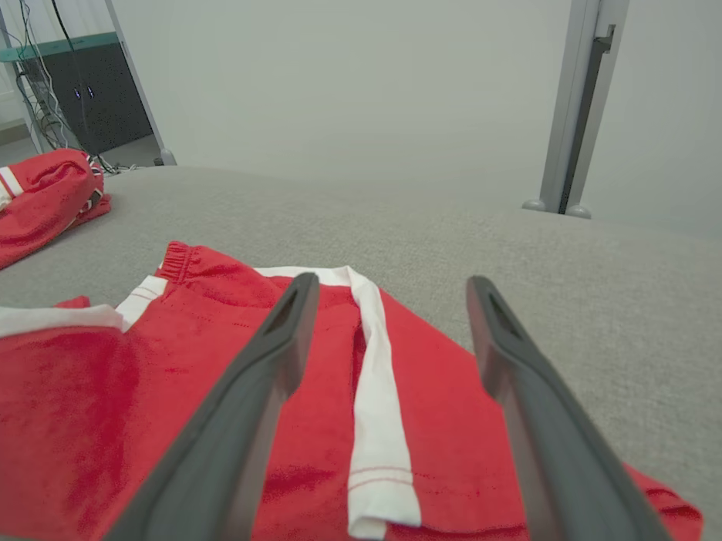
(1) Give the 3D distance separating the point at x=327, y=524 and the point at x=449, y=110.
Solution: Approximately 24.5 inches.
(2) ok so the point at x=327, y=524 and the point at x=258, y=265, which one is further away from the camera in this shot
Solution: The point at x=258, y=265.
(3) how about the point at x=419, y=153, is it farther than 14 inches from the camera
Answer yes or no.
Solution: Yes.
